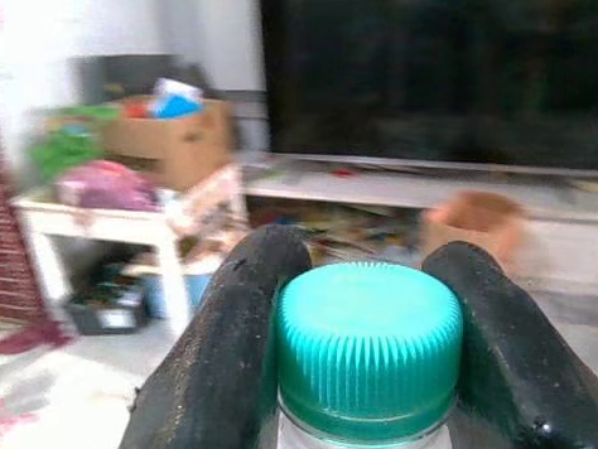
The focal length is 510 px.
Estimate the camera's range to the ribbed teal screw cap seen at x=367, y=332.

The depth is 0.069 metres.

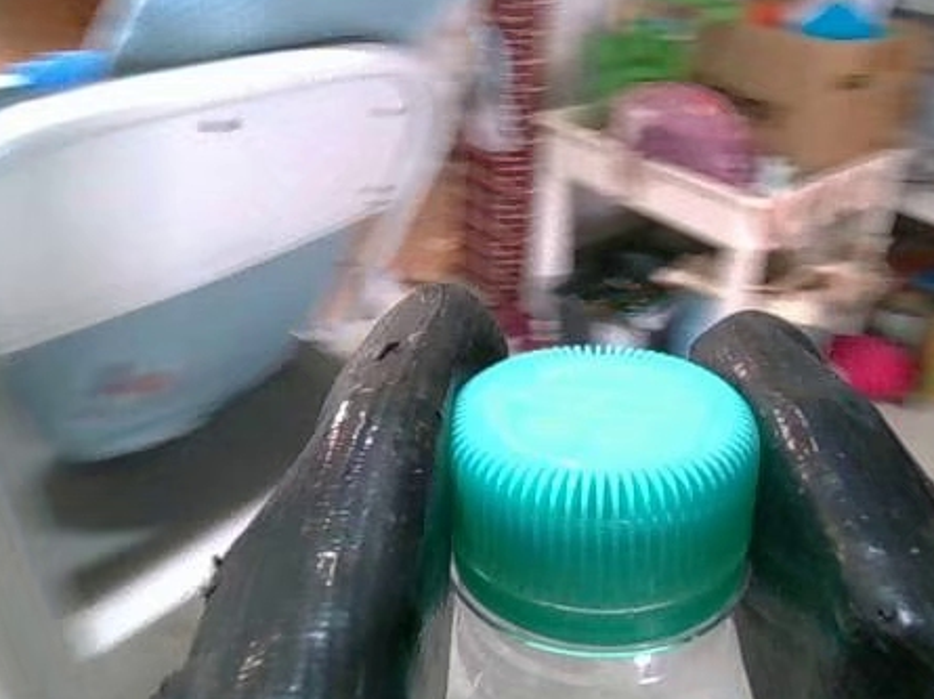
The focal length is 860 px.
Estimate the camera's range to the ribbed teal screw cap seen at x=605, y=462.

The depth is 0.067 metres.

